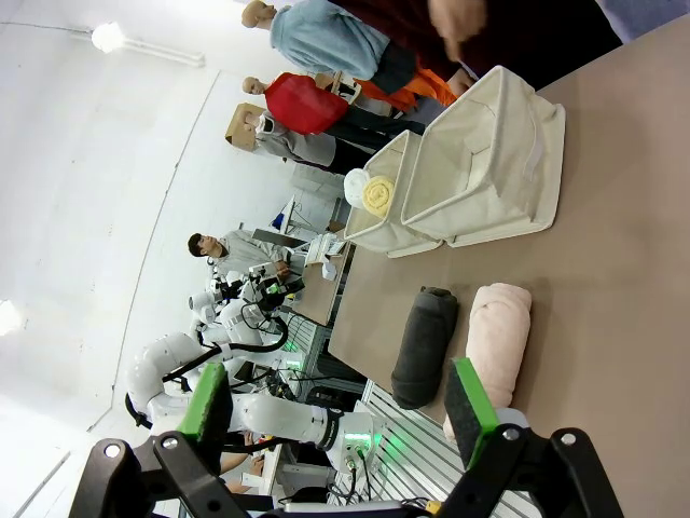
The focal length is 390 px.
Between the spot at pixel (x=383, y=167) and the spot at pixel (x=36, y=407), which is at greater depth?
The spot at pixel (x=36, y=407)
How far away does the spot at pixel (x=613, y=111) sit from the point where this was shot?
0.42 m
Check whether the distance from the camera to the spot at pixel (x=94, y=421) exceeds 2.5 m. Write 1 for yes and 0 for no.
1
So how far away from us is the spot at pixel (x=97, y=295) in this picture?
3.98 m
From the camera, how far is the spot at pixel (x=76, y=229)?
3.88 m
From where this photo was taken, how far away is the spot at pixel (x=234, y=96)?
4.51 m
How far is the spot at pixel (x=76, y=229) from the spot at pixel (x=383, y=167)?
4.39 m
